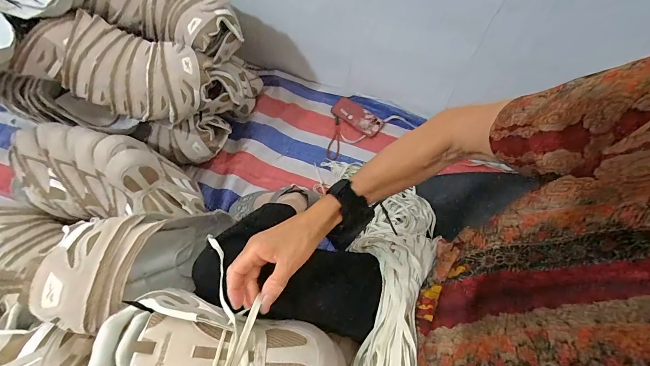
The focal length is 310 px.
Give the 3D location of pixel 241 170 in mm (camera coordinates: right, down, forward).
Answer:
(-216, -32, 807)

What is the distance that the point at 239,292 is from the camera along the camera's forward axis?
0.334 meters

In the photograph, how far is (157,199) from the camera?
0.658m

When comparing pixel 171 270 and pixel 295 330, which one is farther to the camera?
pixel 171 270

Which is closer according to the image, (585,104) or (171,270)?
(585,104)

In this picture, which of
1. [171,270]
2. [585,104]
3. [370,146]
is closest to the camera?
[585,104]

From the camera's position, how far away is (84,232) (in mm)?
384

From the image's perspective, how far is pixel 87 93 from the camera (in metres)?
0.646

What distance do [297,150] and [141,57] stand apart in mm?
413

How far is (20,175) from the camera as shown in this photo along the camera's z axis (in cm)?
67.4

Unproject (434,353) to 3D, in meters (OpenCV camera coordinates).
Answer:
(0.110, 0.172, 0.314)

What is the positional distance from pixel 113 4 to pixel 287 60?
45.8cm

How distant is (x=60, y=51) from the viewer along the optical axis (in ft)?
2.042

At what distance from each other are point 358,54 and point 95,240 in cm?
72.0

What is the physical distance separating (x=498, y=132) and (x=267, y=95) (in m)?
0.753

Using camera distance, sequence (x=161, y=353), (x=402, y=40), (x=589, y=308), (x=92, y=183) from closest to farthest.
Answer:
(x=589, y=308)
(x=161, y=353)
(x=92, y=183)
(x=402, y=40)

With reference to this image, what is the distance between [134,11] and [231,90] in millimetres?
264

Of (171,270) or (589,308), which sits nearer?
(589,308)

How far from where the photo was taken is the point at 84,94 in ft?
2.145

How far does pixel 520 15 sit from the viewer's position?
25.63 inches

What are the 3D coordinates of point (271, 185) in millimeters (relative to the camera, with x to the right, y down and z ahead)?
(-140, 7, 819)

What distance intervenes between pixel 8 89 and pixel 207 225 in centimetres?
62.5

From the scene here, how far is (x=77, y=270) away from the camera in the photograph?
0.354m
